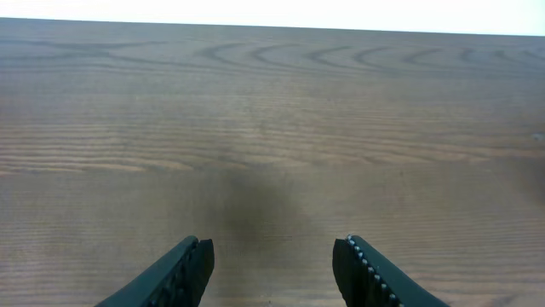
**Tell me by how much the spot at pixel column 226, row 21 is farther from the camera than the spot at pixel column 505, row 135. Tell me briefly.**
About 11.5 centimetres.

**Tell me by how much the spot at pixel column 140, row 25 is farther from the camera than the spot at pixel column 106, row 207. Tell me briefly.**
About 22.2 centimetres.

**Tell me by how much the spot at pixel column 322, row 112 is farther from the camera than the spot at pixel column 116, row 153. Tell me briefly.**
About 7.8 centimetres.

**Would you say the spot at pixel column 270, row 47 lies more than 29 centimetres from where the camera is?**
yes

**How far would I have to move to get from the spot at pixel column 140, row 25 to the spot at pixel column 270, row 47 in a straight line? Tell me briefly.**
approx 26.4 centimetres

